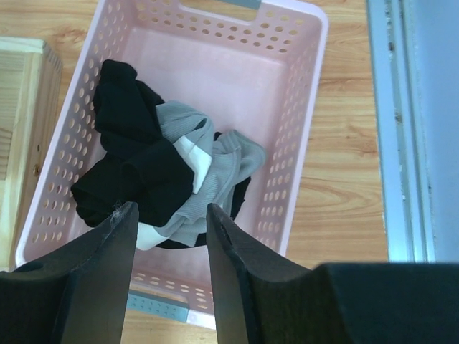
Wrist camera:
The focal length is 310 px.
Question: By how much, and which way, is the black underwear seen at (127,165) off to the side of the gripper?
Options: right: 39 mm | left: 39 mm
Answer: left: 39 mm

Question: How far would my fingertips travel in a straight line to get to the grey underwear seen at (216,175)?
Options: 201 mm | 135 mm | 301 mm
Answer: 135 mm

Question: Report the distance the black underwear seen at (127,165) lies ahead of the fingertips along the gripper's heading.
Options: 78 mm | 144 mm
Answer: 78 mm

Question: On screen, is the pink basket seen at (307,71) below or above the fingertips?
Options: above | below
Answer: above

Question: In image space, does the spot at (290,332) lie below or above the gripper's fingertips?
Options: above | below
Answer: below

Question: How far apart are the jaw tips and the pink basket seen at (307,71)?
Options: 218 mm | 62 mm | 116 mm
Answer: 218 mm

